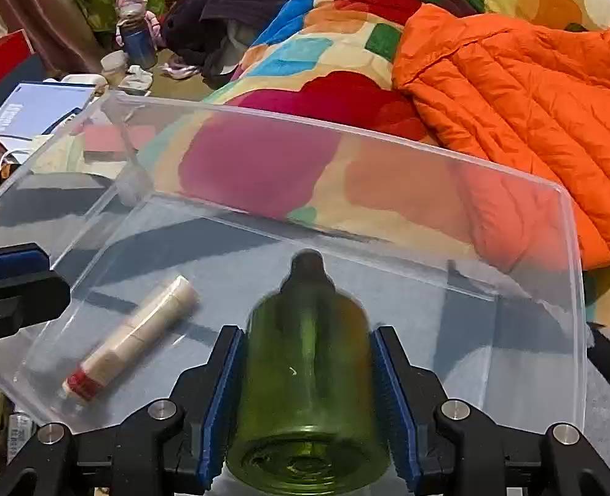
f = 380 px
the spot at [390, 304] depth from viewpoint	19.0 centimeters
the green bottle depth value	9.4 centimeters
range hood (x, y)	range hood not found
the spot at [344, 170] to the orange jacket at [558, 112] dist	30.6 centimeters
